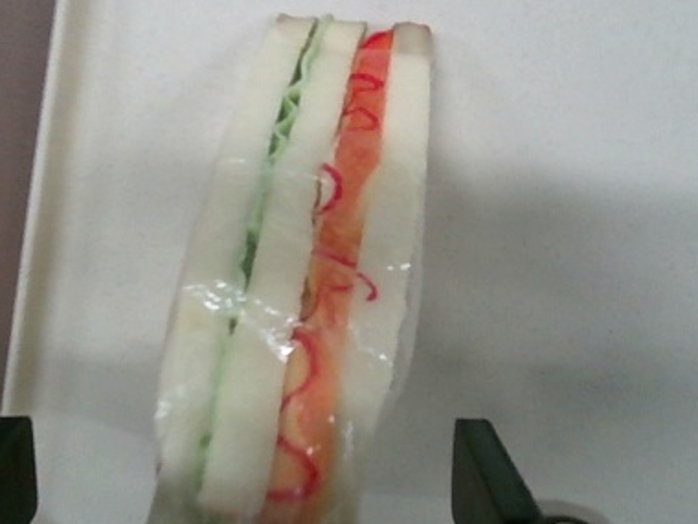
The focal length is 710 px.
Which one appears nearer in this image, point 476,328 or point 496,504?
point 496,504

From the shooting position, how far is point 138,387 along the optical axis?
0.241 metres

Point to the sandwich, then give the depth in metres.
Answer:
(294,302), 0.148 metres

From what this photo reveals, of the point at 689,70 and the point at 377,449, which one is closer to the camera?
the point at 689,70

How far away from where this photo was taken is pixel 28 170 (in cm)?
22.5

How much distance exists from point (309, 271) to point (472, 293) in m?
0.093

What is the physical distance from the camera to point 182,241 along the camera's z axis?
0.226m

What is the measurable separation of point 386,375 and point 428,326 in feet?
0.284

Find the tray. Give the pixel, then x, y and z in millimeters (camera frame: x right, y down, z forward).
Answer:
(627, 157), at (83, -32, 217)

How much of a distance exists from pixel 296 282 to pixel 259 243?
0.038 feet

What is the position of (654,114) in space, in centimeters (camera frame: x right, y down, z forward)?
(9.0, -4.4, 21.3)

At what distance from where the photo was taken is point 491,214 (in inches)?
8.76

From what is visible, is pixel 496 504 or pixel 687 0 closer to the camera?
pixel 496 504

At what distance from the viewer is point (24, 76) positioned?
21.6 centimetres

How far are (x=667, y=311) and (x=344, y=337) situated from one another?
0.425ft

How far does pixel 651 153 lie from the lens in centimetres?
21.6

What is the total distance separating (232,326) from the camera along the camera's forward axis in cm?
14.6

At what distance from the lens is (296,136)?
162 millimetres

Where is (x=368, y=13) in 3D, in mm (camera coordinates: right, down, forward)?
(6, -73, 206)
